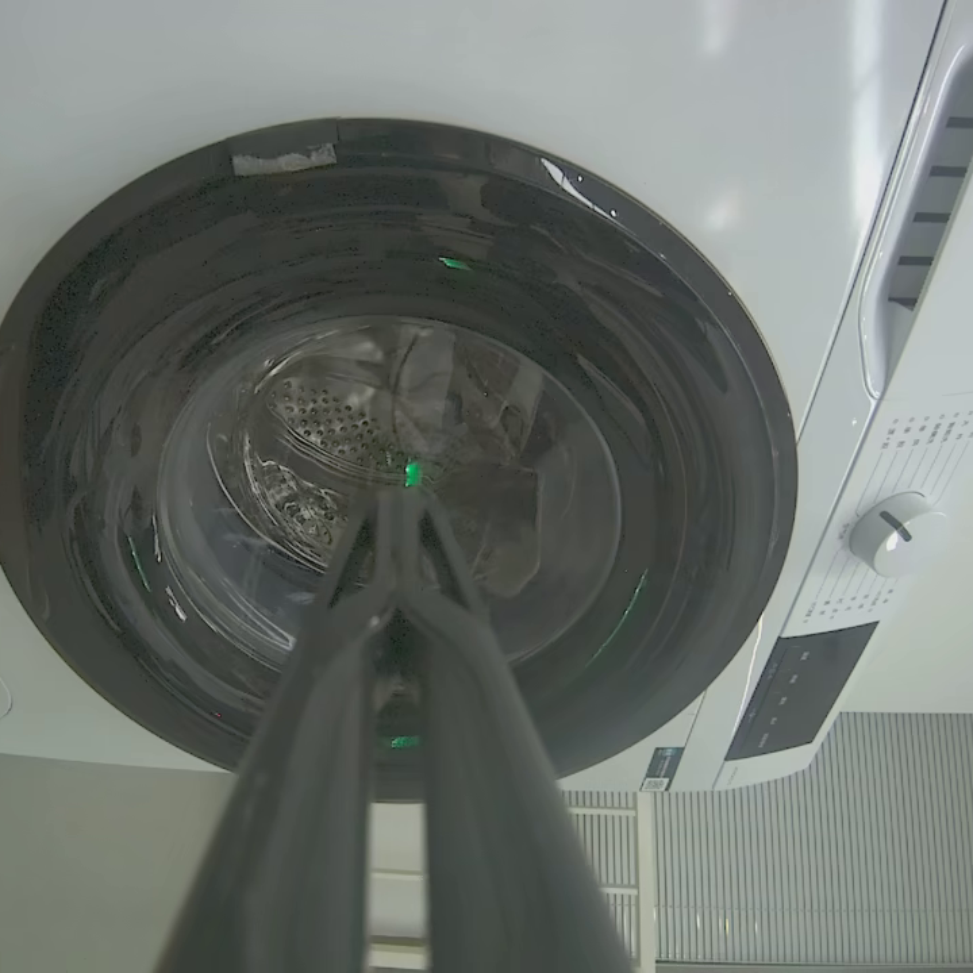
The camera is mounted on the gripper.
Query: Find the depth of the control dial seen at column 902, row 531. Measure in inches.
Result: 17.7 inches
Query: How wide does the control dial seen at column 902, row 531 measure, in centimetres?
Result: 5.6 centimetres
